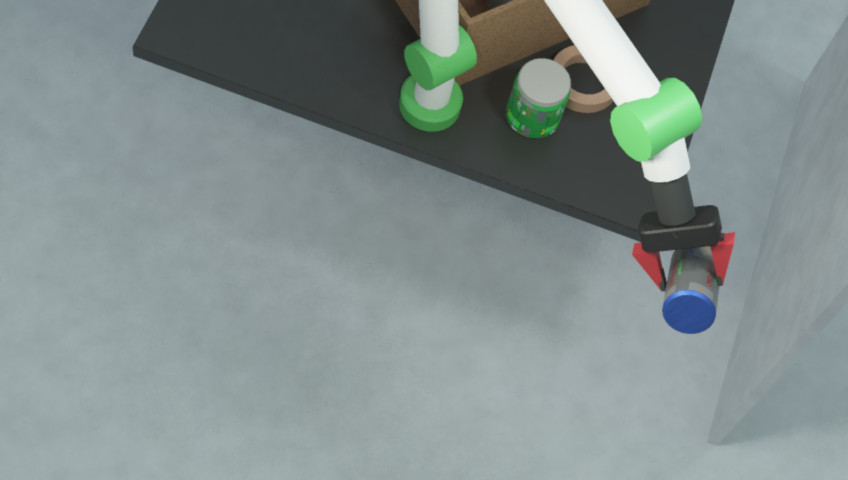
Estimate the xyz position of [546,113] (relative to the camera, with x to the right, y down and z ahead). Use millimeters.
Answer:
(185, -191, 2160)

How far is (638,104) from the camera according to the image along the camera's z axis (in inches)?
66.04

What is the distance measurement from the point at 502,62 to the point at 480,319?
664mm

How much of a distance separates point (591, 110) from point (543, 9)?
0.183 metres

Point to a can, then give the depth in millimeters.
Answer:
(691, 291), 1757 millimeters

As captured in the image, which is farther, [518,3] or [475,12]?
[475,12]

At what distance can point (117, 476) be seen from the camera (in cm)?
255.2

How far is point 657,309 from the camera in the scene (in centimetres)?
282.7

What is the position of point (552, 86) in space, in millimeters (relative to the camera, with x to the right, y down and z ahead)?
(193, -231, 2152)

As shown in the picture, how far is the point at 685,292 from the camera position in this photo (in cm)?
175.8

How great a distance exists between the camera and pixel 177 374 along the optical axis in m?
2.652

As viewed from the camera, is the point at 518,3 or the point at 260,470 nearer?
the point at 518,3

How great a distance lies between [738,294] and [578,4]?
130.2 centimetres

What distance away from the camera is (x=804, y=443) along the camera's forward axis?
2.733 metres

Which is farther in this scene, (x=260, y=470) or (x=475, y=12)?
(x=260, y=470)

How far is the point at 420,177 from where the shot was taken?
2901 mm

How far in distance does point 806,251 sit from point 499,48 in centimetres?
66.2

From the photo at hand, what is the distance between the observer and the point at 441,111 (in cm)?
219.3
